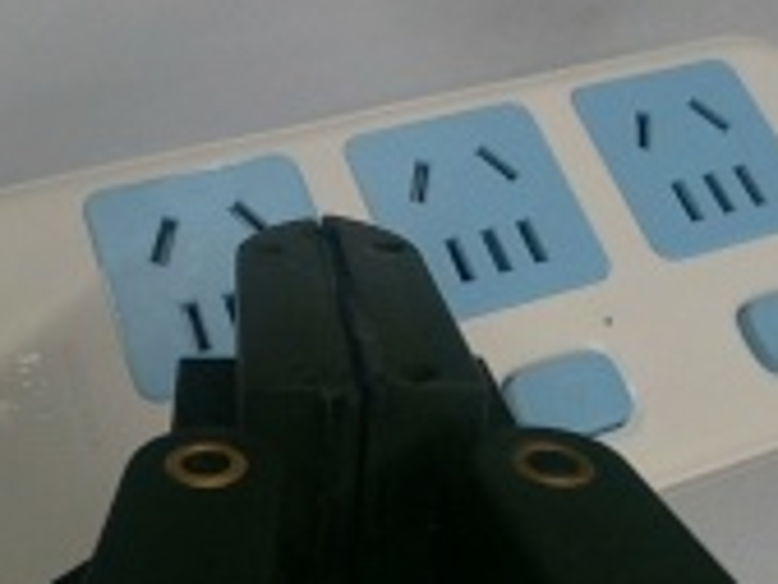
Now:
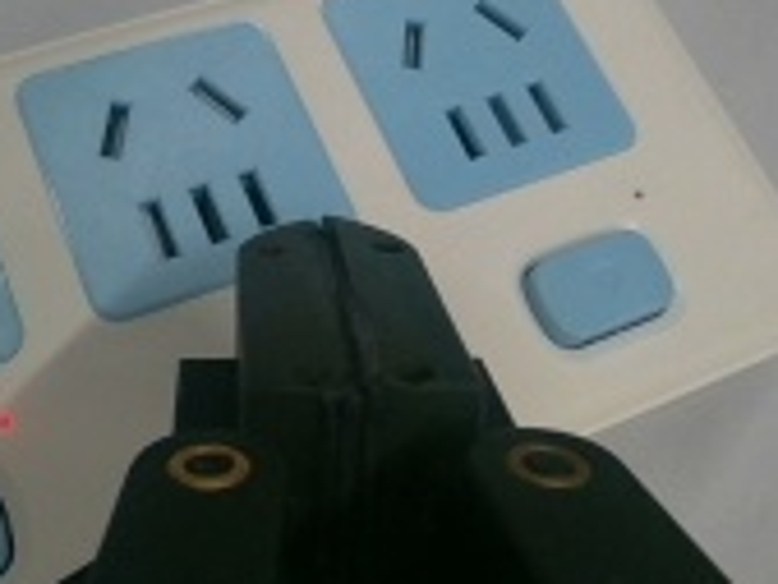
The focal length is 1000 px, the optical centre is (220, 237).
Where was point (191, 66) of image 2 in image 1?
[473, 136]
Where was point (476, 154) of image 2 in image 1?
[696, 218]
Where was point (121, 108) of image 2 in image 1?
[423, 165]
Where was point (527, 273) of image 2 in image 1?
[741, 313]
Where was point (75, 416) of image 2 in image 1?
hidden
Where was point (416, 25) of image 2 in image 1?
[644, 115]
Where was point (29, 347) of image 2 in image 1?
hidden
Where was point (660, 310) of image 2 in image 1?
out of view
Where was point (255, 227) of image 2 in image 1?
[531, 262]
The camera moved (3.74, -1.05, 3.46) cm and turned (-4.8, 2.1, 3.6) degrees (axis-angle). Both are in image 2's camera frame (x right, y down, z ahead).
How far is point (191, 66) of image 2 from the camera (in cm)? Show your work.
Same point in image 1: (473, 136)
Lens distortion: small
With the camera's turn undone = (473, 136) rotated by (4.8, -2.1, -3.6) degrees = (428, 37)
Parallax in x = 428 - 191 = 237 px
Pixels from centre = 428 - 220 = 208 px
Depth = (focal length × move right - pixels from centre × move ahead) / parallax = (1000 × 3.74 - 208 × 3.46) / 237 = (3740 - 719.68) / 237 = 3020.32 / 237 = 12.7 cm
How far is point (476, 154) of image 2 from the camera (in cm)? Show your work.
Same point in image 1: (696, 218)
Lens distortion: small
With the camera's turn undone = (696, 218) rotated by (4.8, -2.1, -3.6) degrees = (650, 106)
Parallax in x = 650 - 476 = 174 px
Pixels from centre = 650 - 220 = 430 px
Depth = (focal length × move right - pixels from centre × move ahead) / parallax = (1000 × 3.74 - 430 × 3.46) / 174 = (3740 - 1487.8) / 174 = 2252.2 / 174 = 12.9 cm
